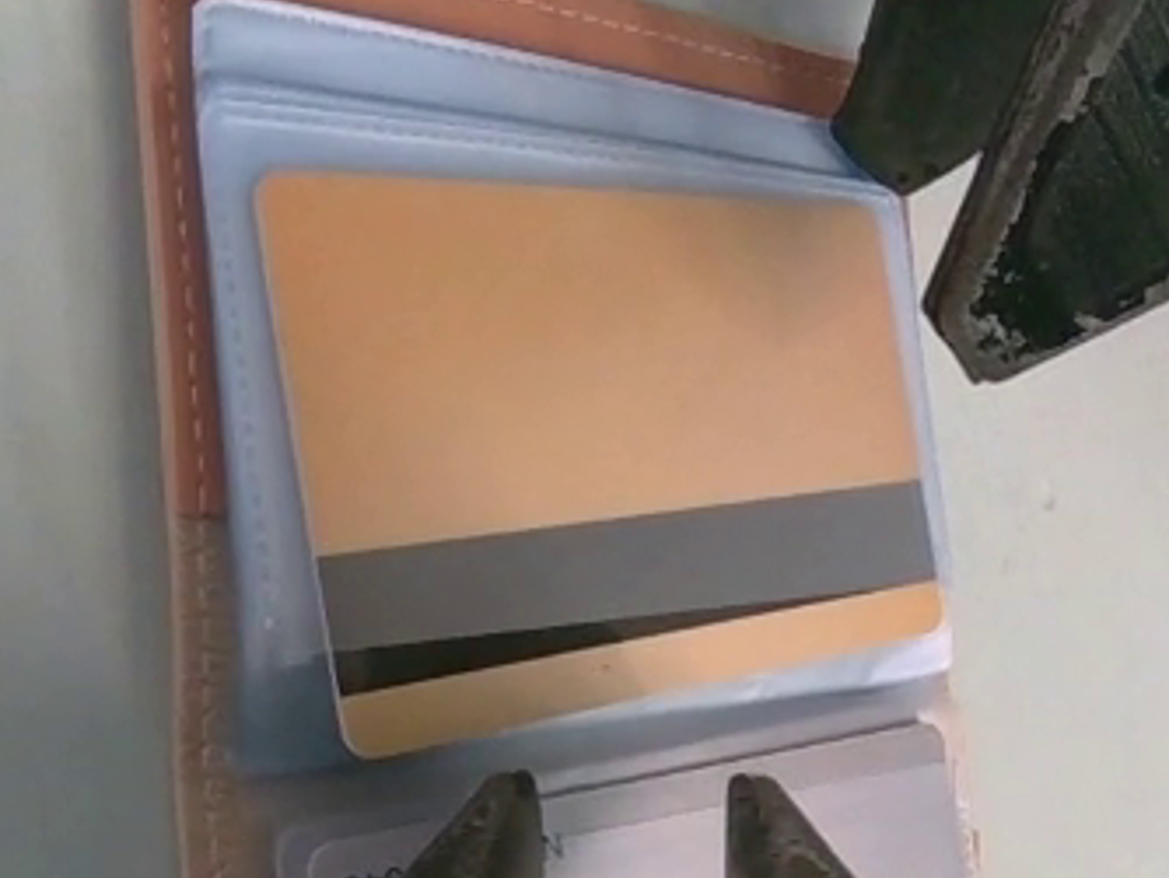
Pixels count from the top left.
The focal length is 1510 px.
Input: What would you say the width of the card at column 600, row 418 is?
Output: Roughly 2.1 in
